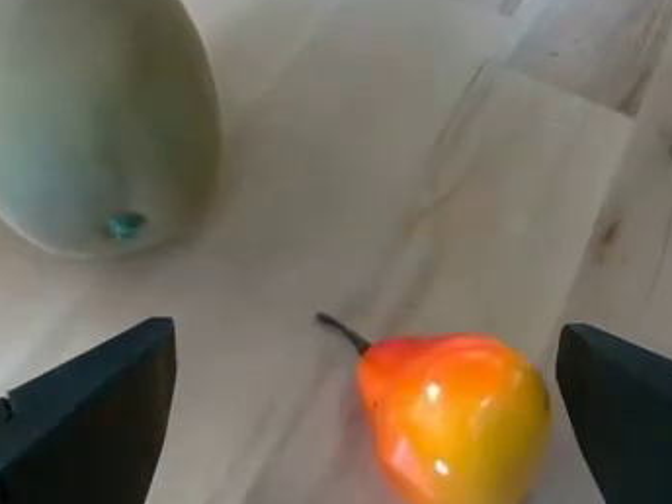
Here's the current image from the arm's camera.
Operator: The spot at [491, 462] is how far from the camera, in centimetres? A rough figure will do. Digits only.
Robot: 10
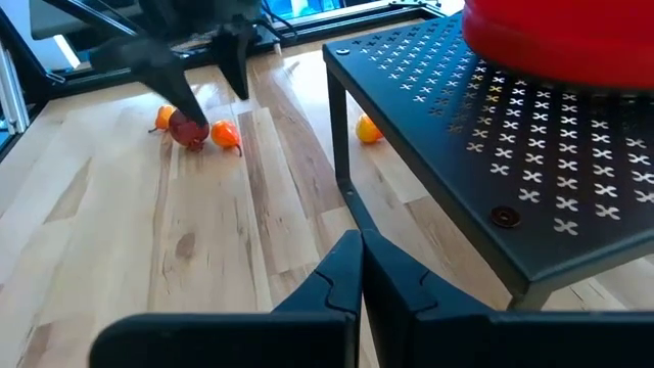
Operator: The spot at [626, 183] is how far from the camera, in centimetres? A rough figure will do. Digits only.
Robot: 12
